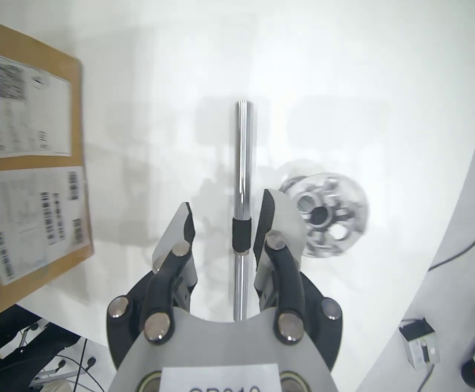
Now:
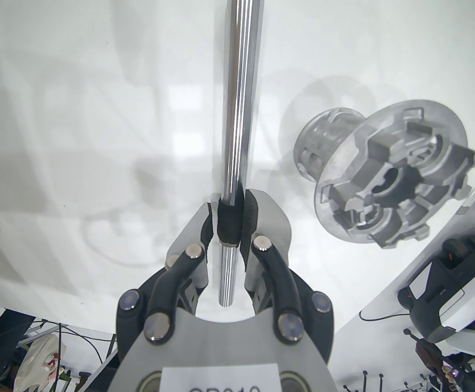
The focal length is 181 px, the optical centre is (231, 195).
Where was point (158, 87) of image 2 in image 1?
[205, 144]
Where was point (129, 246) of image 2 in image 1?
hidden
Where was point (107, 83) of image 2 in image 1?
[177, 143]
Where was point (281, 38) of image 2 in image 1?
[273, 115]
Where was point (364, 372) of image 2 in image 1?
out of view
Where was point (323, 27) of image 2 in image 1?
[297, 107]
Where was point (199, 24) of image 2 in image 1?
[229, 112]
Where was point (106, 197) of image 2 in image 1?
[163, 215]
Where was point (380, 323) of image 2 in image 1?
out of view
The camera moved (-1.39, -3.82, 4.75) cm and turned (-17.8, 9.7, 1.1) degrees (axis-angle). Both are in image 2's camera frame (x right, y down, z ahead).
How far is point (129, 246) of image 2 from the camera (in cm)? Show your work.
Same point in image 1: hidden, so can't triangulate
Estimated depth ≈ 16.5 cm
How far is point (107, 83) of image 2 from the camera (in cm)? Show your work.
Same point in image 1: (177, 143)
Lens distortion: too large to triangulate
Estimated depth ≈ 9.7 cm
